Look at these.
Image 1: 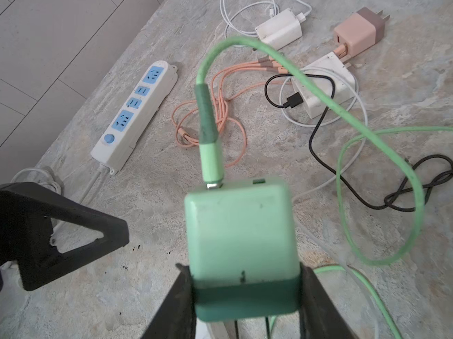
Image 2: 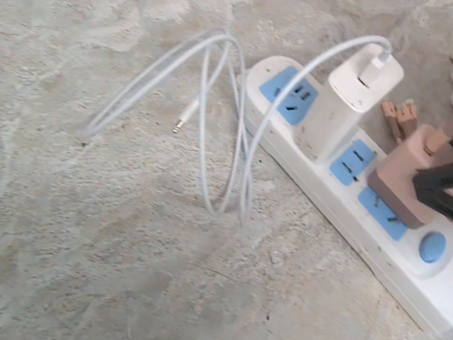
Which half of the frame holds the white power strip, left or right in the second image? Right.
